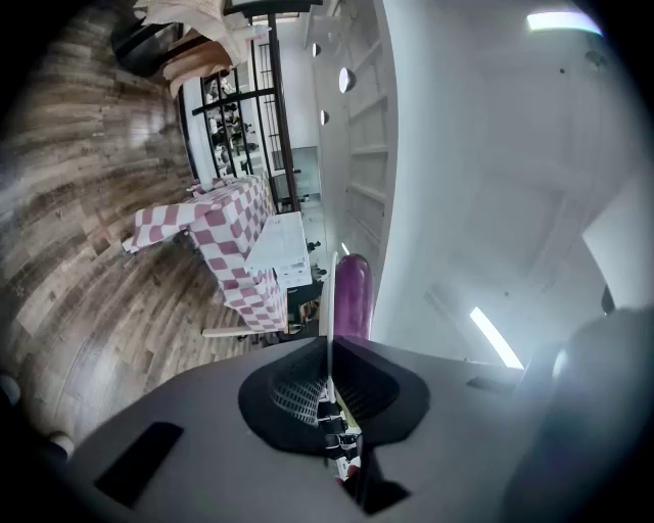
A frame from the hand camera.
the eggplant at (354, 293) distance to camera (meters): 0.15
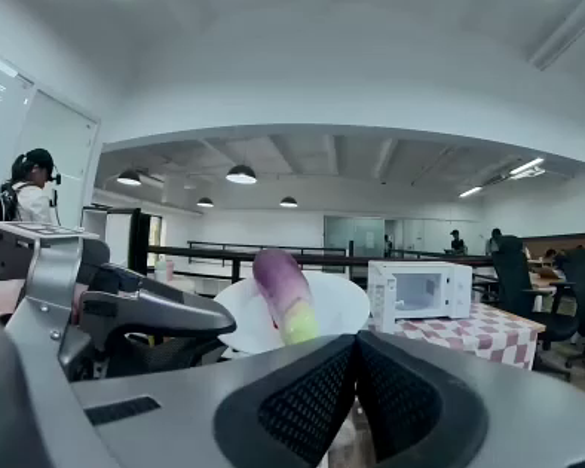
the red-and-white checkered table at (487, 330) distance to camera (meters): 0.64
